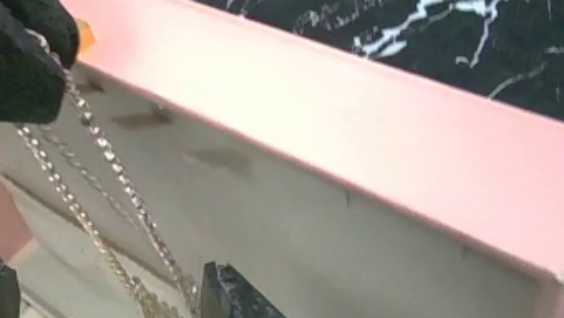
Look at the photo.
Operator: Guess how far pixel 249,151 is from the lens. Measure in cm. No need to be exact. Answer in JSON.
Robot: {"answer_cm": 13}
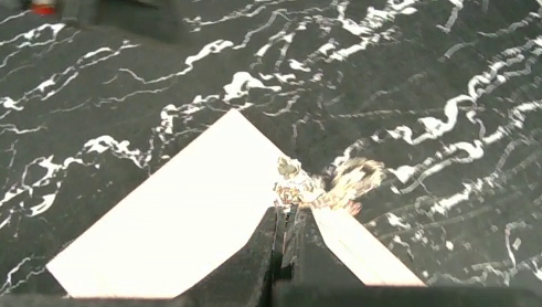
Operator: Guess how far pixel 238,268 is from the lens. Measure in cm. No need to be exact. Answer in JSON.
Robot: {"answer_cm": 9}
